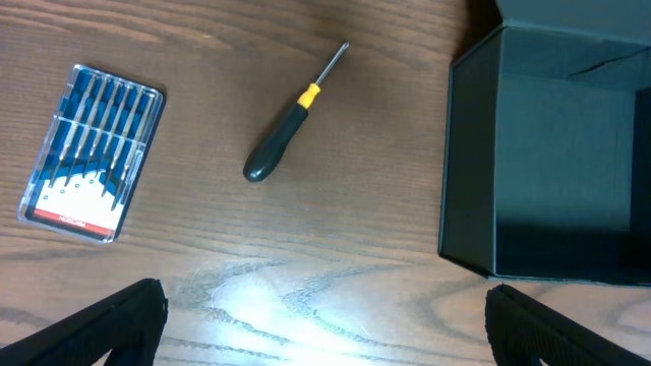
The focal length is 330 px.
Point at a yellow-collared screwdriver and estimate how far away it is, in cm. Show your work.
Pixel: (268, 153)
Endpoints: (248, 179), (348, 45)
Size in pixels = √((348 - 248)² + (179 - 45)²) = 167 px
Physical size ≈ 15.1 cm
Distance = focal length · physical size / size in pixels = 330 · 15.1 / 167 = 29.8 cm
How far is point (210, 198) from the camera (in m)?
0.28
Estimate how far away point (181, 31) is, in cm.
28.5
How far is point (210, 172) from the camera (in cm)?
28.4
